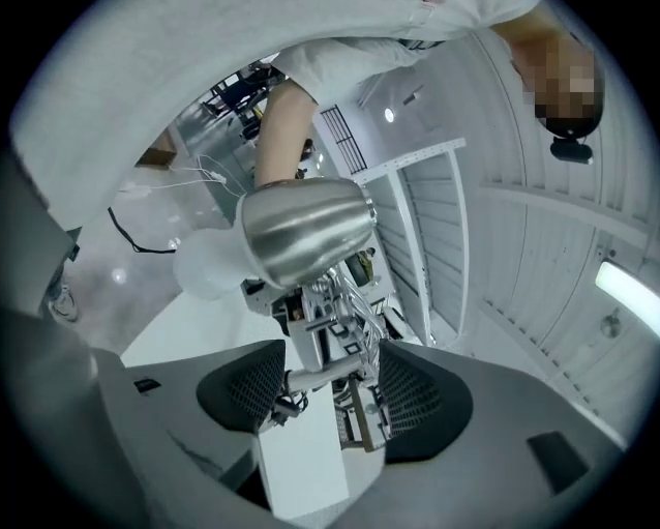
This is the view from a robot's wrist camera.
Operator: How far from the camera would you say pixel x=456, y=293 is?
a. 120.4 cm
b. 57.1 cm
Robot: a
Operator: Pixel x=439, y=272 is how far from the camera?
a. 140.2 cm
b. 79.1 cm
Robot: a
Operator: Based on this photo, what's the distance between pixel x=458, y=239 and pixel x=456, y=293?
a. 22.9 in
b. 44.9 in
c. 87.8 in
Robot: a
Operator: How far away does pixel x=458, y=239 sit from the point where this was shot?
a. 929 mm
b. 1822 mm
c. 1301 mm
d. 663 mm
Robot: a
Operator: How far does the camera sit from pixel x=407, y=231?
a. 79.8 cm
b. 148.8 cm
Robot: a
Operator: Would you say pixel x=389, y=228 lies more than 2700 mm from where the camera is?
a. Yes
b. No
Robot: b
